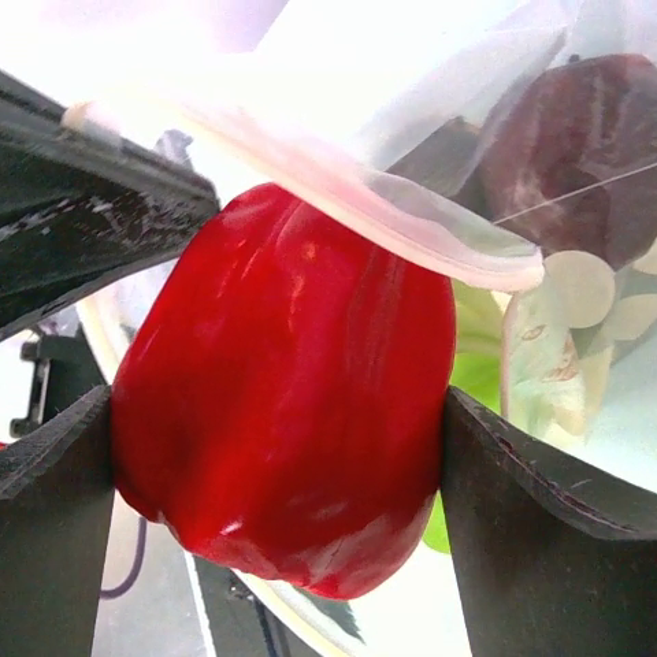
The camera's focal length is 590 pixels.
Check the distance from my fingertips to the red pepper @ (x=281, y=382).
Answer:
39 mm
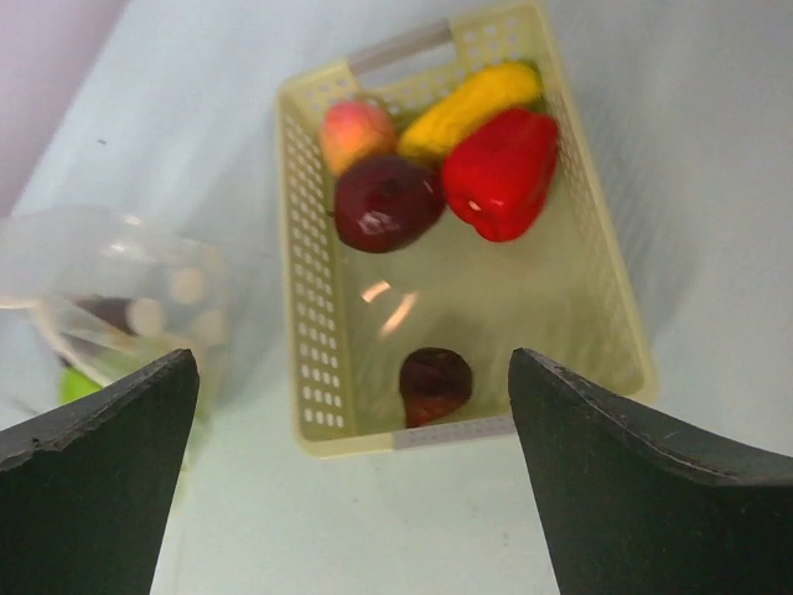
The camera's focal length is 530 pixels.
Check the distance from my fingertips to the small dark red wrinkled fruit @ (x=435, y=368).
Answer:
216 mm
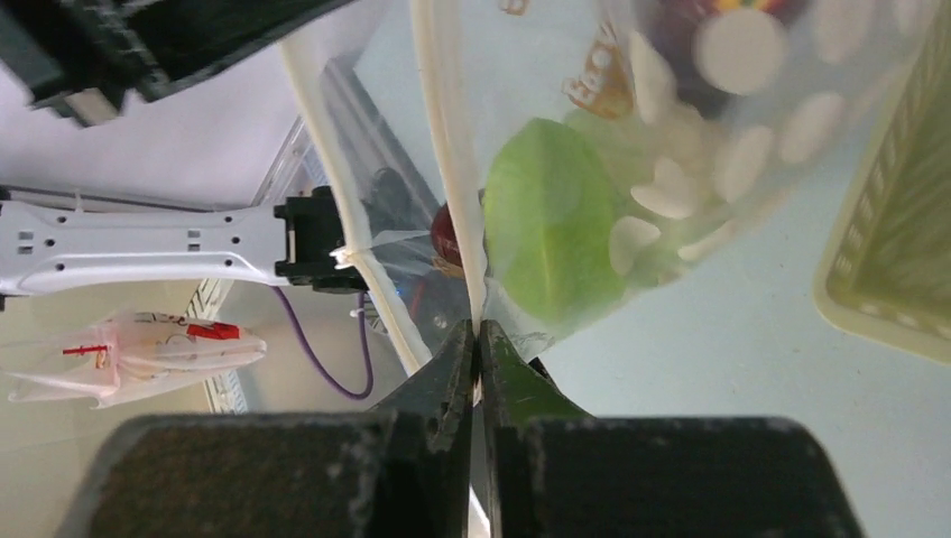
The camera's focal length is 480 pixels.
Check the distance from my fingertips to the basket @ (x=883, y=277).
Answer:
258 mm
